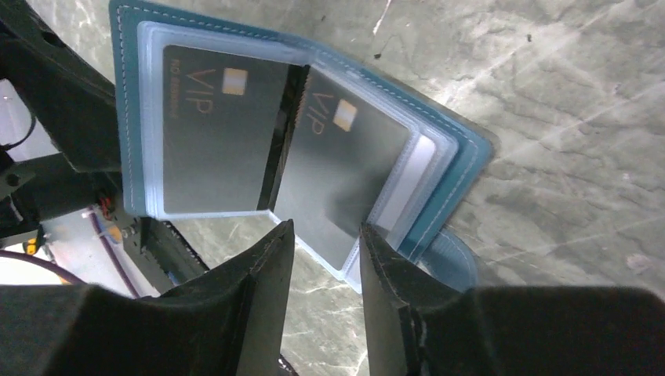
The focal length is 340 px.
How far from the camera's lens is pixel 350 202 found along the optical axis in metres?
0.15

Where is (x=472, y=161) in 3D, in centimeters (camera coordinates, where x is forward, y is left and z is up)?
(12.1, -4.8, 0.9)

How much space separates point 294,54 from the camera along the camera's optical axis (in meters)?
0.14

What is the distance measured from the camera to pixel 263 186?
7.00 inches

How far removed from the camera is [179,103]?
13.1 cm

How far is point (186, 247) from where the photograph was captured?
305 millimetres

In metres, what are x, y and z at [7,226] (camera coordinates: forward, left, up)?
(0.289, 0.284, -0.035)

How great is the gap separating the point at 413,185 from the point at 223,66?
85 mm

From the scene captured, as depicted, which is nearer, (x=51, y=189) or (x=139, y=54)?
(x=139, y=54)

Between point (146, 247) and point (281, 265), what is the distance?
304mm

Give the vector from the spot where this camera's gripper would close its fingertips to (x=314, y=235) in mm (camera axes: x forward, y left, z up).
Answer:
(28, 7, -7)

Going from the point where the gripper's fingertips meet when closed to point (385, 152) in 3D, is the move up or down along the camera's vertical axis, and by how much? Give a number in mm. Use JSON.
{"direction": "up", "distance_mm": 32}

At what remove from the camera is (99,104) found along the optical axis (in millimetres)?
151

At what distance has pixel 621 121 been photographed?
94mm

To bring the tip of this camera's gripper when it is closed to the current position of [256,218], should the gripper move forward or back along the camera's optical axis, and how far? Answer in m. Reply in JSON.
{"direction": "forward", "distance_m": 0.072}

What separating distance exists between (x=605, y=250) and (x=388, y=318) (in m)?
0.09

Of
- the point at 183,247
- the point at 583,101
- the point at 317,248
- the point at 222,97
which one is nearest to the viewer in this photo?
the point at 583,101

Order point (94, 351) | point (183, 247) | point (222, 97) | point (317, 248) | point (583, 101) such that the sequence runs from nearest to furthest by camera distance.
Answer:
point (94, 351) < point (583, 101) < point (222, 97) < point (317, 248) < point (183, 247)

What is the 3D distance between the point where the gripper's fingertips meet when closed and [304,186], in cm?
2.8

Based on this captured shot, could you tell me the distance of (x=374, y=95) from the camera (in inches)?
5.18

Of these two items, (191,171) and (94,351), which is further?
(191,171)

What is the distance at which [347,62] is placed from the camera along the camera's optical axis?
14.0cm

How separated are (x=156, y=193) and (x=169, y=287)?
24.2 centimetres

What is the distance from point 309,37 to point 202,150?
0.224 ft

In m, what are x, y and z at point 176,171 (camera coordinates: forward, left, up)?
(0.151, 0.072, 0.006)

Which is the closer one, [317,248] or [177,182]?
[177,182]

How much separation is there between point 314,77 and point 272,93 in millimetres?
19
